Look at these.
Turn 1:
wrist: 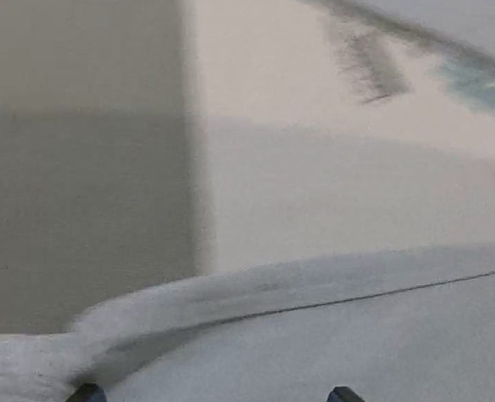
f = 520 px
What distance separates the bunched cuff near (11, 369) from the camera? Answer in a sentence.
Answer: The bunched cuff near (11, 369) appears at a camera distance of 142 mm.
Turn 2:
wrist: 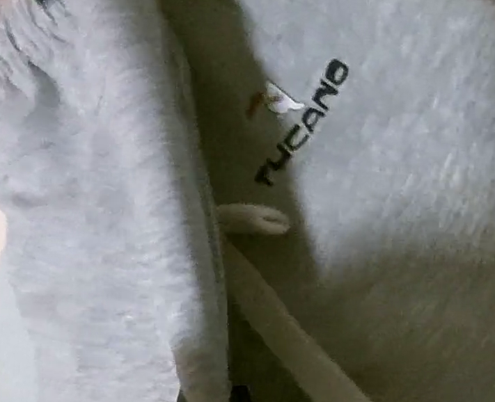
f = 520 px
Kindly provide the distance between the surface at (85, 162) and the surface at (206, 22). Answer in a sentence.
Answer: The 3D distance between the surface at (85, 162) and the surface at (206, 22) comes to 85 mm.
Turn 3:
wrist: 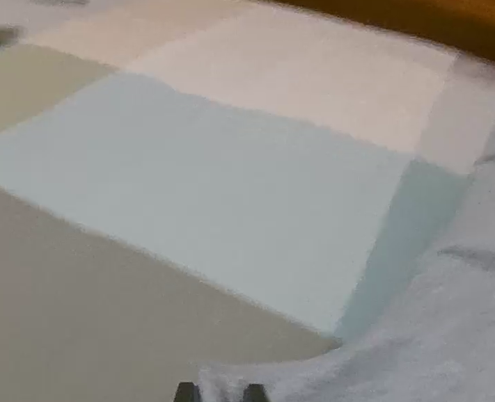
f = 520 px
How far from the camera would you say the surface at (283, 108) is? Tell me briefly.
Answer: The surface at (283, 108) sits 370 mm from the camera.
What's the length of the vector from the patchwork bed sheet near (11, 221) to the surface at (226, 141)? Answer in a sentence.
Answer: The surface at (226, 141) lies at a distance from the patchwork bed sheet near (11, 221) of about 139 mm.
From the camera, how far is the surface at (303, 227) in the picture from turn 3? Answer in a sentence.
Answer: The surface at (303, 227) in the picture from turn 3 is at a depth of 256 mm.
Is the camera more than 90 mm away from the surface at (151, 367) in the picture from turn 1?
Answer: Yes
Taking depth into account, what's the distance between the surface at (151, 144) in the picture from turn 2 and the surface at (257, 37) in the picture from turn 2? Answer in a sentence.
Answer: The surface at (151, 144) in the picture from turn 2 and the surface at (257, 37) in the picture from turn 2 are 55 mm apart.
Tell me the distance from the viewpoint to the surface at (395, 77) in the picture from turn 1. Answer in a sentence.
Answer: The surface at (395, 77) in the picture from turn 1 lies at roughly 323 mm from the camera.
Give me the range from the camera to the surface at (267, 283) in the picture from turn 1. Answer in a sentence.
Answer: Along the camera's viewing axis, the surface at (267, 283) in the picture from turn 1 is 185 mm out.
